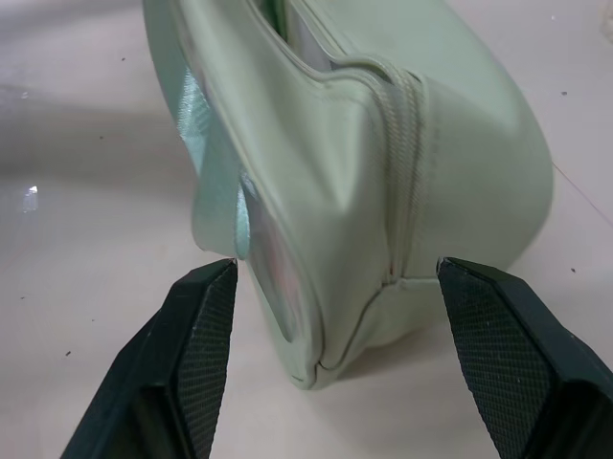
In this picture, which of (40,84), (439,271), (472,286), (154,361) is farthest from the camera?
(40,84)

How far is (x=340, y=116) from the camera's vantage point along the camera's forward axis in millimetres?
86

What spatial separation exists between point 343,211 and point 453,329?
0.044 meters

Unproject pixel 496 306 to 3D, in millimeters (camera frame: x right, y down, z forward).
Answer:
(39, 15, 75)

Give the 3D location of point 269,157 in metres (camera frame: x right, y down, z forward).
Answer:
(-0.007, -0.016, 0.086)

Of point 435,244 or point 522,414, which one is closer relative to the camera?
point 522,414

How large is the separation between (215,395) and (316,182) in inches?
1.97

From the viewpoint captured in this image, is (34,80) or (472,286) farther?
(34,80)

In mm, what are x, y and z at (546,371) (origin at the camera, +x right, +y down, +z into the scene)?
(39, 23, 61)

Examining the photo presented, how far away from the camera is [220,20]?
0.329 feet

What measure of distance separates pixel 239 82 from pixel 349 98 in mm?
28

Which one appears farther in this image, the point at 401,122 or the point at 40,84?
the point at 40,84

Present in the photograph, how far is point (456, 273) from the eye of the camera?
95 millimetres

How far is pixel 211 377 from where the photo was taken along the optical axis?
0.249ft

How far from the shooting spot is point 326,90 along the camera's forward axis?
0.090m

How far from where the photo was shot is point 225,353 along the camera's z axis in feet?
0.291

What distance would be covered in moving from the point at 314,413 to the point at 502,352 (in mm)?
113

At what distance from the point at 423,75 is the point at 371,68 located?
0.042 feet

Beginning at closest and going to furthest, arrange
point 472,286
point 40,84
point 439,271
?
1. point 472,286
2. point 439,271
3. point 40,84

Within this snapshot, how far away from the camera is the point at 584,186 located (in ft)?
0.796

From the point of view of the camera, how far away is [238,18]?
10.0 cm

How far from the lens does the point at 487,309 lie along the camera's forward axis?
0.255ft
